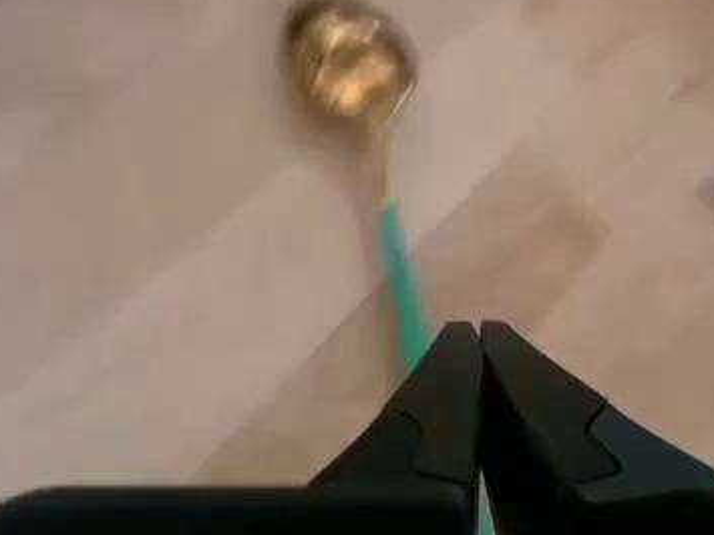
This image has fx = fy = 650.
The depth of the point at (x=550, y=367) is 8.6 centimeters.
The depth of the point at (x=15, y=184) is 18.2 centimeters.
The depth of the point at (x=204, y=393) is 17.9 centimeters.
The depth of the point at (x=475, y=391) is 7.9 centimeters.
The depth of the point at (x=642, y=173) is 25.6 centimeters.
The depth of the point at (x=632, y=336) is 23.0 centimeters.
